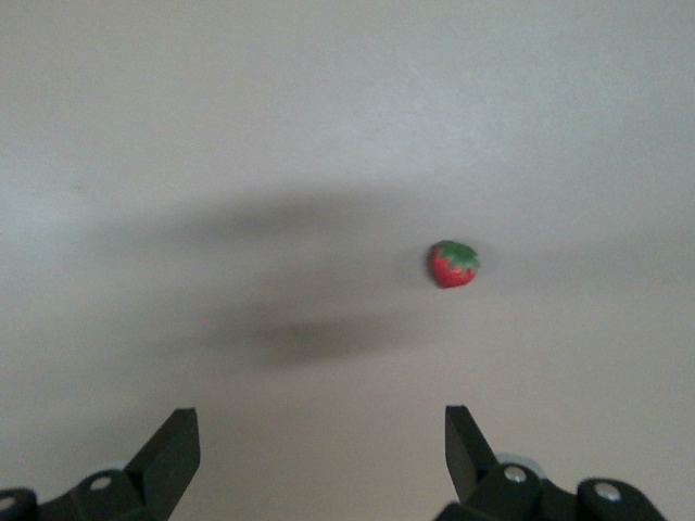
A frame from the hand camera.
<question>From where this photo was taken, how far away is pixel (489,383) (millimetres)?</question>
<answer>329</answer>
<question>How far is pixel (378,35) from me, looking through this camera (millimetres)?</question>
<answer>276</answer>
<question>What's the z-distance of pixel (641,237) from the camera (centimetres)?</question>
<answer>30.3</answer>
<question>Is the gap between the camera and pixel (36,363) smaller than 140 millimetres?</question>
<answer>No</answer>
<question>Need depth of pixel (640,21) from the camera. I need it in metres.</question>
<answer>0.271</answer>
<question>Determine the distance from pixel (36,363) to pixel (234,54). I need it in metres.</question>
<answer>0.281</answer>
